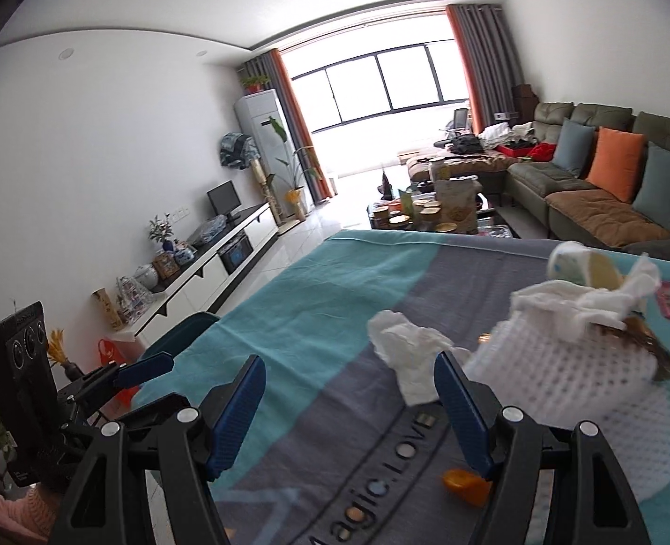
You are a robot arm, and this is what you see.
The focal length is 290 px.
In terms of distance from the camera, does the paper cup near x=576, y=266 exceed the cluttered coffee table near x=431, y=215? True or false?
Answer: false
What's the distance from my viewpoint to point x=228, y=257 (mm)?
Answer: around 2208 mm
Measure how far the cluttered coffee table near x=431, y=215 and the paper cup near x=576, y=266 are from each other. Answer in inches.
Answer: around 34.0 in
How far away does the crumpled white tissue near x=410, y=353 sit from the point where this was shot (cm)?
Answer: around 20.0 cm
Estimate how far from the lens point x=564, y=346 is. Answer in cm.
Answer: around 11.5 cm
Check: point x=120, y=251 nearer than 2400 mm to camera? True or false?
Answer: true
